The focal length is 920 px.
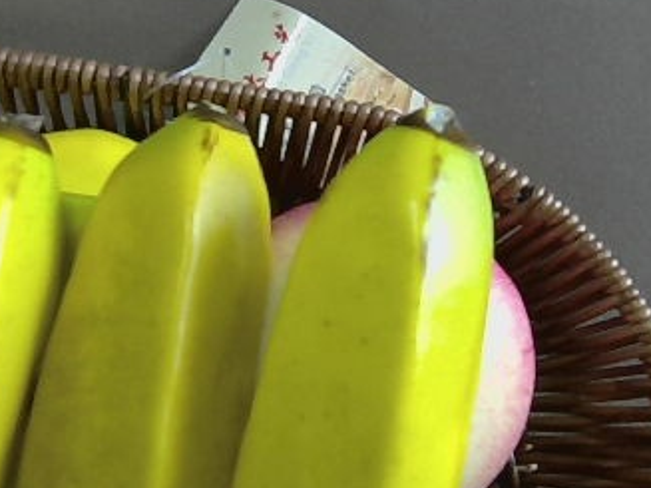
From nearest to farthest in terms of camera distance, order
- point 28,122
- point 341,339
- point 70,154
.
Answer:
point 341,339 → point 28,122 → point 70,154

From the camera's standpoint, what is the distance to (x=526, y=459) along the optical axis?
264 mm

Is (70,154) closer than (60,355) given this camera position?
No

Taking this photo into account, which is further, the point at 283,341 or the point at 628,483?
the point at 628,483

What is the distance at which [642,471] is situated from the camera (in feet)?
0.79

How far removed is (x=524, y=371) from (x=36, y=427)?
0.11 meters

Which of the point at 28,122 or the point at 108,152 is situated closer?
the point at 28,122

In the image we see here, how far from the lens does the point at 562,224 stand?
9.18 inches

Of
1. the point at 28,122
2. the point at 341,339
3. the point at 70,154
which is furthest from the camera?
the point at 70,154

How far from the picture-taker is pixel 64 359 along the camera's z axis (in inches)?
6.90

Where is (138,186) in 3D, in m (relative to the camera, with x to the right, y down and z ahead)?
(-0.037, -0.012, 0.184)

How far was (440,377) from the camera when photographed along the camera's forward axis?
15.9 cm

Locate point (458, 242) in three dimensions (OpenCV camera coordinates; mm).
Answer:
(24, 0, 164)

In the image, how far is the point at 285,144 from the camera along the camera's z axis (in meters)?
0.24

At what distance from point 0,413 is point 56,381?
0.01 m

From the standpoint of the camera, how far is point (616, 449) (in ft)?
0.80

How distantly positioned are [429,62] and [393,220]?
5.04 inches

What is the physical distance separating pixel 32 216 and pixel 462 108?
143mm

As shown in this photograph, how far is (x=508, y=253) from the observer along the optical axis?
24.5 cm

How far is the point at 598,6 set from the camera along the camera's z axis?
27.9cm

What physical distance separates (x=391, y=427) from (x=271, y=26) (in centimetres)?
15.4

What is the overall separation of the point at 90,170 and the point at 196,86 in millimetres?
34

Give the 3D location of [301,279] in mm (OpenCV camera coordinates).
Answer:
(-4, 7, 168)
